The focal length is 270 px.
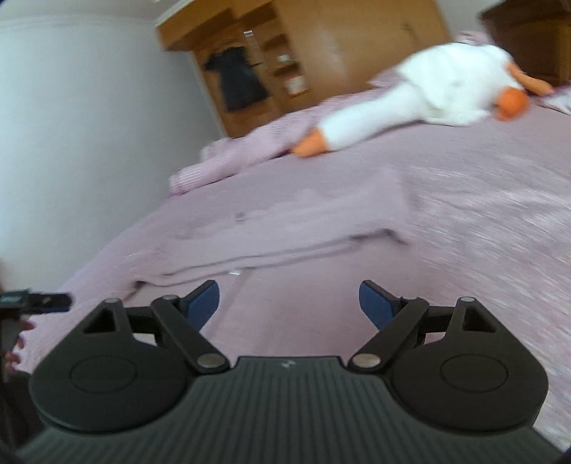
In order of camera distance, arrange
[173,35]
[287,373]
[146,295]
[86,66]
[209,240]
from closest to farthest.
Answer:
1. [287,373]
2. [146,295]
3. [209,240]
4. [86,66]
5. [173,35]

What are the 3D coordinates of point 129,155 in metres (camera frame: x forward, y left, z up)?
(2.181, 1.555, 0.671)

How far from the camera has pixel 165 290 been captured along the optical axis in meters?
0.401

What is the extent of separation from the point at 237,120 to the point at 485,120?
343.3 cm

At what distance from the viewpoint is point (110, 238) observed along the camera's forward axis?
192.2cm

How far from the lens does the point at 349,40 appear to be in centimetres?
218.0

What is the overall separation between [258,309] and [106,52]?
10.439ft

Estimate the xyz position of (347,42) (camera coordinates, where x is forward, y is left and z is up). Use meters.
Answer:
(2.198, -0.581, 1.841)

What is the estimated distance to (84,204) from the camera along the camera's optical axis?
5.636ft

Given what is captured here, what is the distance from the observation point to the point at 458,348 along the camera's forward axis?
0.177ft

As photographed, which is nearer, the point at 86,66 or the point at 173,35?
the point at 86,66

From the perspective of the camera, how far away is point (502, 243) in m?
0.205

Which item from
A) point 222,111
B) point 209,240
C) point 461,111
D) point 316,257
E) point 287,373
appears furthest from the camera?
point 222,111

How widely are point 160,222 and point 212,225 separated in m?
0.414

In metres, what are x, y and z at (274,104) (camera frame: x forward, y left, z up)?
(3.247, 0.205, 1.583)

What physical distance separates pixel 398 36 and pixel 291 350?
2.916 metres

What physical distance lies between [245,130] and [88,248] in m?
2.607

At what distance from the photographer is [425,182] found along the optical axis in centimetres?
38.5

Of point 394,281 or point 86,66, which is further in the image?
point 86,66

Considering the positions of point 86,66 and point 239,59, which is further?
point 239,59

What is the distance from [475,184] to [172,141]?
3.032 metres

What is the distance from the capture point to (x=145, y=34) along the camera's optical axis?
238.7 centimetres

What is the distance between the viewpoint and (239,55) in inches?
114.92
